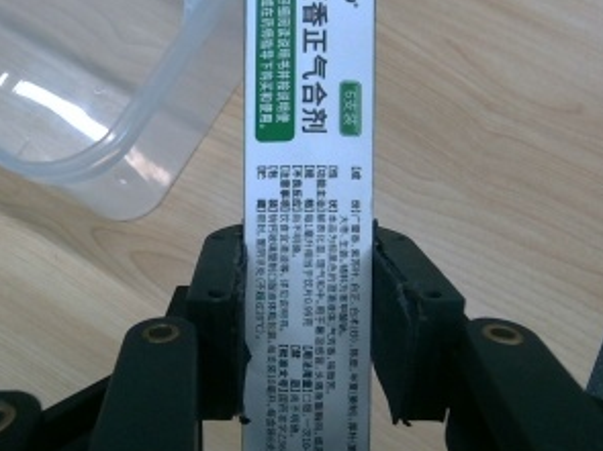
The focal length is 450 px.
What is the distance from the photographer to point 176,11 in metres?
0.29

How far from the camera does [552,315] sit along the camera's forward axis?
27.4 cm

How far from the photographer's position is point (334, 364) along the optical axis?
9.4 centimetres

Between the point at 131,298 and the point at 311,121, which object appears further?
the point at 131,298

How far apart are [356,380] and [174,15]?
28.1 cm

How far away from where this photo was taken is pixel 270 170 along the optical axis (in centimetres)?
9.6

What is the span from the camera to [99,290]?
9.77 inches

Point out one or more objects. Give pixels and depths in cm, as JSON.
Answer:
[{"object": "medicine box", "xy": [307, 192], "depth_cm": 9.6}]

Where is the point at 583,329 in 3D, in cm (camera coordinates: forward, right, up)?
(27.4, 16.6, -6.2)

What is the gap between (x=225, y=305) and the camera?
0.240 feet

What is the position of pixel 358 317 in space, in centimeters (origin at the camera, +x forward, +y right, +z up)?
(9.5, 1.2, -2.0)

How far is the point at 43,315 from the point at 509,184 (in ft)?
0.96

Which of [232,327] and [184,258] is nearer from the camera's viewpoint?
[232,327]

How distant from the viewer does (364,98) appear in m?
0.10

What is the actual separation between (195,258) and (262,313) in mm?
173

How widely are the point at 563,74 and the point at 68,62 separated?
32.7cm

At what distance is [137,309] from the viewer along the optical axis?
0.25 meters
